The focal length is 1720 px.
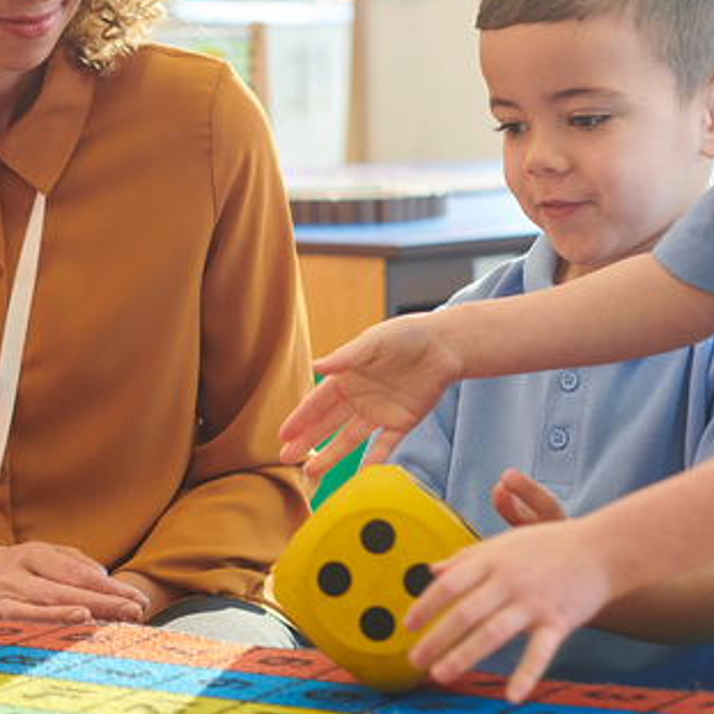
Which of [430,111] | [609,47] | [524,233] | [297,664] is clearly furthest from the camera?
[430,111]

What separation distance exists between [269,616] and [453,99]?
3.08m

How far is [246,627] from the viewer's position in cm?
135

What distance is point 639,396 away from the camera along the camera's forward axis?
130 centimetres

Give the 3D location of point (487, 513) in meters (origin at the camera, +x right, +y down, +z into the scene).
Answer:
(0.10, 0.12, 1.34)

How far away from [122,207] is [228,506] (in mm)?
274

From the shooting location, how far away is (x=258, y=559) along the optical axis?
4.79 feet

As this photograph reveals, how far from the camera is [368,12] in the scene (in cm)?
444

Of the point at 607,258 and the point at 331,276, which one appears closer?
the point at 607,258

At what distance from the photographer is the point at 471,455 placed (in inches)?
53.8

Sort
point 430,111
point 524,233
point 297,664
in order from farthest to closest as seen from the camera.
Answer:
point 430,111, point 524,233, point 297,664

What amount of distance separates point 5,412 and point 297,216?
3.71 feet

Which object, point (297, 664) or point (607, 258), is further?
point (607, 258)

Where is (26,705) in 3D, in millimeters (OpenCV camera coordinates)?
(-183, 193, 947)

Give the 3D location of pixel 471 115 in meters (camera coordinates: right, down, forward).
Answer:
(0.29, -0.60, 4.31)

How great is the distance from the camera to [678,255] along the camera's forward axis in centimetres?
112

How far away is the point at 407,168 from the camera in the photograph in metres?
3.65

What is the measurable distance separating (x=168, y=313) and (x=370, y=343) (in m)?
0.41

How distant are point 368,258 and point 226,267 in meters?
0.78

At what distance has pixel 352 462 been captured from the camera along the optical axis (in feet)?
5.62

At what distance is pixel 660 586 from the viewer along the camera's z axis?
1.09m

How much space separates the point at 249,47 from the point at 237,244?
141 inches

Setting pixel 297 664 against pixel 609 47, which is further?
pixel 609 47
